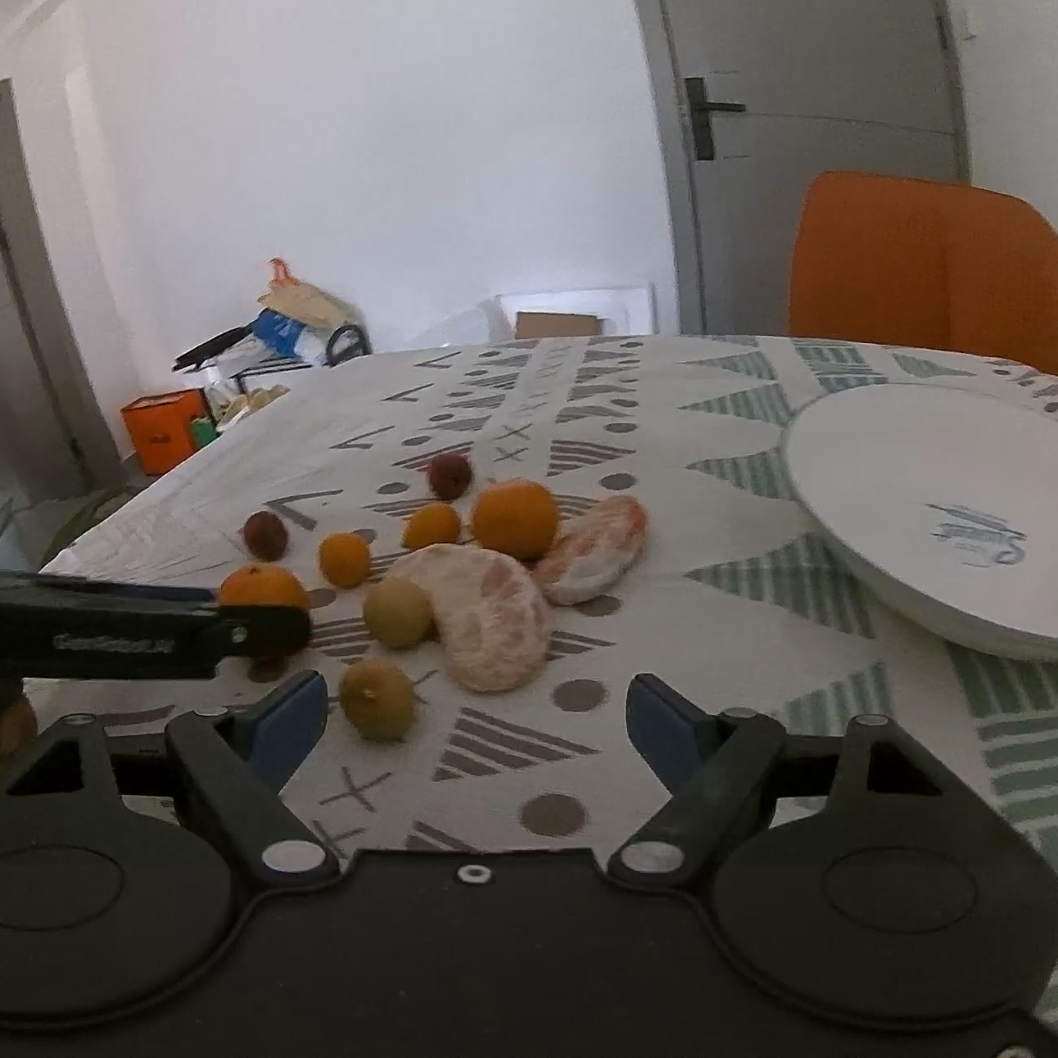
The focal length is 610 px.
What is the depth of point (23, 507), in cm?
257.5
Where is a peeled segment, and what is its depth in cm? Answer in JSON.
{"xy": [490, 612], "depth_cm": 22.1}
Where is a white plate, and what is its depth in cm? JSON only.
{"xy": [969, 508], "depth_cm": 22.4}
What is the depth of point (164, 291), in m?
2.114
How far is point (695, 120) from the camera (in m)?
1.251
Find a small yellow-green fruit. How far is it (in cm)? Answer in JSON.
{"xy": [377, 697], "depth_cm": 19.1}
